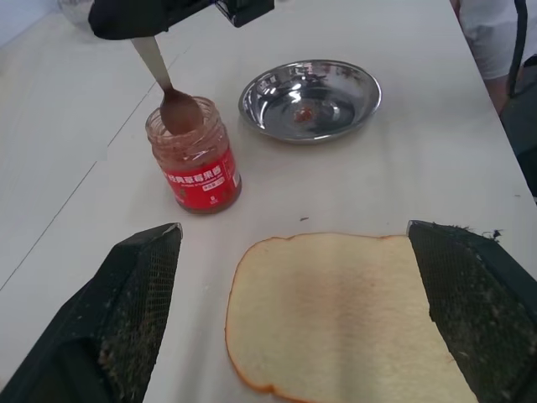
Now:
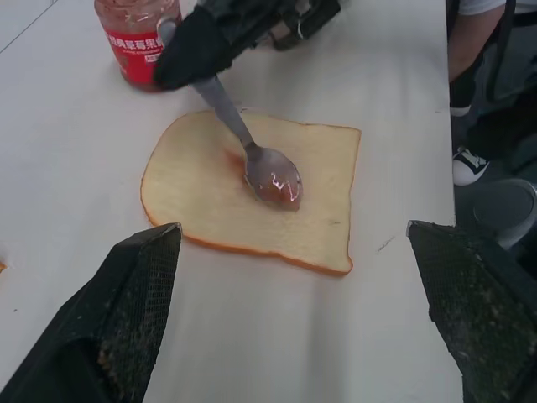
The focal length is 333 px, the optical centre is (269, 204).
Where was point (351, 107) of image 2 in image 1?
[422, 206]
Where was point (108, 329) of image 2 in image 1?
on the gripper
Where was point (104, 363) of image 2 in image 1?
on the gripper
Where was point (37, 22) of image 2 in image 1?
[94, 156]
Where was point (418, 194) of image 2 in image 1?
hidden
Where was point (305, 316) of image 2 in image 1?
out of view
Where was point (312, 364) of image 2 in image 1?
out of view
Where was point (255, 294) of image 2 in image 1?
out of view
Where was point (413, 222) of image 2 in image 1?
on the gripper
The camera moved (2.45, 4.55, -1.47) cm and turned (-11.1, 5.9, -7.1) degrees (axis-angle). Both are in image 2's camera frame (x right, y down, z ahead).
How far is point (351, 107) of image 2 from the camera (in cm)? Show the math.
In image 1: (422, 206)
Lens distortion: small
Corrected for the turn = (422, 206) rotated by (11.1, -5.9, 7.1) degrees = (386, 159)
Shift in y = 159 - 107 = 52 px
Pixels from centre = 159 - 204 = -45 px
Depth = (focal length * move down - pixels from centre * move ahead) / shift = (333 * 4.55 - (-45) * (-1.47)) / 52 = (1515.15 - 66.15) / 52 = 1449 / 52 = 27.9 cm
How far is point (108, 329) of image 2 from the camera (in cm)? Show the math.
In image 1: it moves with the camera, so can't triangulate
Depth ≈ 5.8 cm
